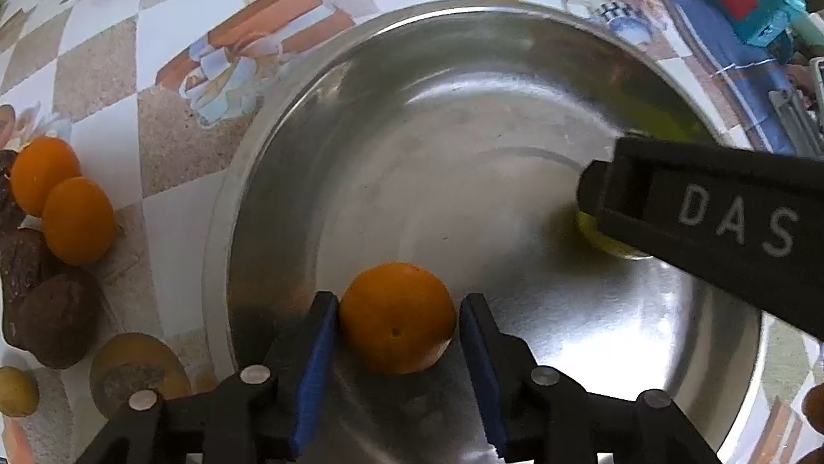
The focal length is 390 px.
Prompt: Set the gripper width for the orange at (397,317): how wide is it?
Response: A grasp on the orange at (397,317) requires a jaw opening of about 4cm.

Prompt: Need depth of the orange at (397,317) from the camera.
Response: Seen from the camera, the orange at (397,317) lies at a depth of 11cm.

